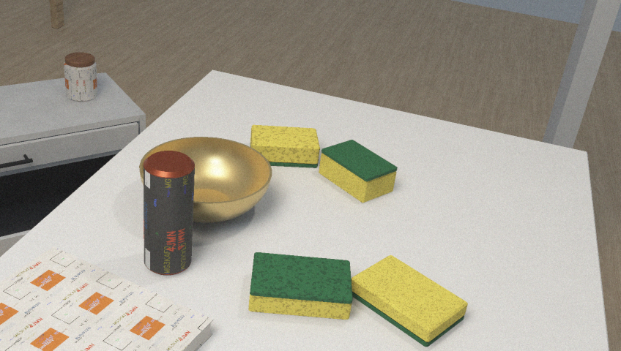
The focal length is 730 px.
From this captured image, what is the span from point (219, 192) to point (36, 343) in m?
0.34

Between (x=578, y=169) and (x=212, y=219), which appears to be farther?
(x=578, y=169)

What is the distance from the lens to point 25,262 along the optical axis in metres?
0.80

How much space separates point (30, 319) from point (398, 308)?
1.206ft

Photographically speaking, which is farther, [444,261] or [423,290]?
[444,261]

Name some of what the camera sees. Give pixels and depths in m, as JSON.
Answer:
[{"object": "can", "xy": [168, 212], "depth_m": 0.764}, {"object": "sponge", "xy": [301, 286], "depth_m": 0.776}]

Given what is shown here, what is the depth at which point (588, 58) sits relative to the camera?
1.83 m

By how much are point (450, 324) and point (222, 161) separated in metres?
0.38

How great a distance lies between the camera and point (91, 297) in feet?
2.42

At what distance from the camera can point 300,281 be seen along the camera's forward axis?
2.570 feet

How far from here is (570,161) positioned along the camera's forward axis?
1.17m

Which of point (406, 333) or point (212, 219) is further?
point (212, 219)

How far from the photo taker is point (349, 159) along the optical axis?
1.00m

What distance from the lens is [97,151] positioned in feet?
6.61

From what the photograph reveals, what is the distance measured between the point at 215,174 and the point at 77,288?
0.939 feet

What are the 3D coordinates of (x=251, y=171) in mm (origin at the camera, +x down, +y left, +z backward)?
(-5, 78, -968)

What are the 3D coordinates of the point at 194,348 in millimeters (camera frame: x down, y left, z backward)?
(170, 114, -715)

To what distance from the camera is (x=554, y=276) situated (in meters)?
0.89
